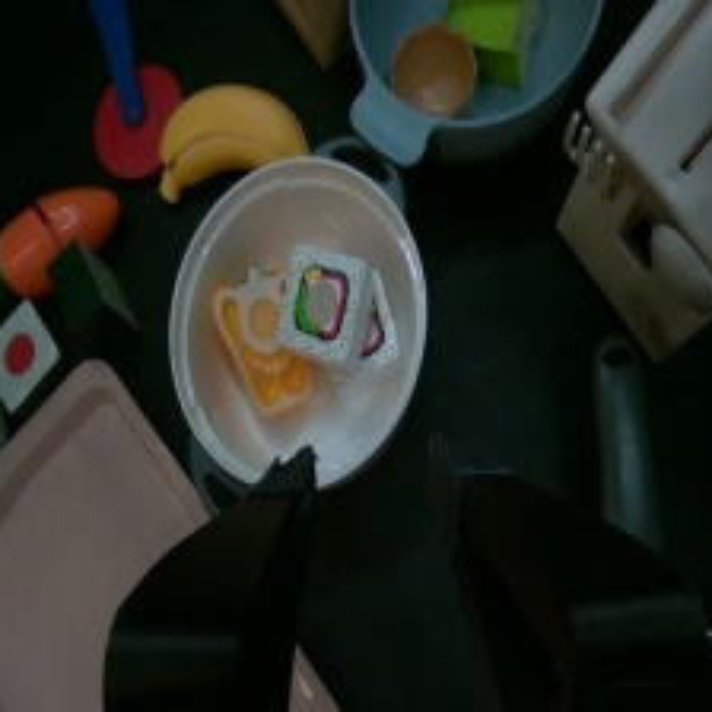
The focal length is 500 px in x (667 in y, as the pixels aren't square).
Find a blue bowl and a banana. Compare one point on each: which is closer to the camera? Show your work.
Blue bowl: pixel (526, 112), depth ≈ 23.2 cm
Banana: pixel (227, 135), depth ≈ 31.4 cm
Depths: 23.2 < 31.4
Answer: blue bowl
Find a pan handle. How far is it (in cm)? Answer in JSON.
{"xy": [624, 414], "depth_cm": 22.5}
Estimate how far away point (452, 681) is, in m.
0.254
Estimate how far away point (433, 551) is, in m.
0.268
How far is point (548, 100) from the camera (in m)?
0.234
